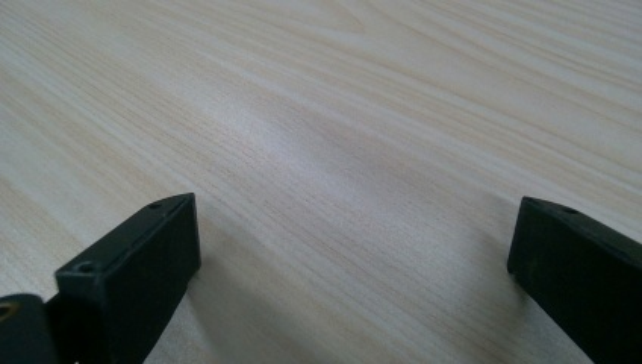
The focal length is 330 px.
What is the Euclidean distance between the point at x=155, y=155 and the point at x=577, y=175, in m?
About 0.146 m.
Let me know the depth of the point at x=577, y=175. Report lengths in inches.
4.4 in from the camera.
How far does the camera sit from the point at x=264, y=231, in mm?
About 103 mm.
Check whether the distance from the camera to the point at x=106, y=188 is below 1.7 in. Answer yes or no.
No
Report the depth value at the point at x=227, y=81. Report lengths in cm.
Depth: 13.1 cm.
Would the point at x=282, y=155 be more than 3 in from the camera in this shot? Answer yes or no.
Yes
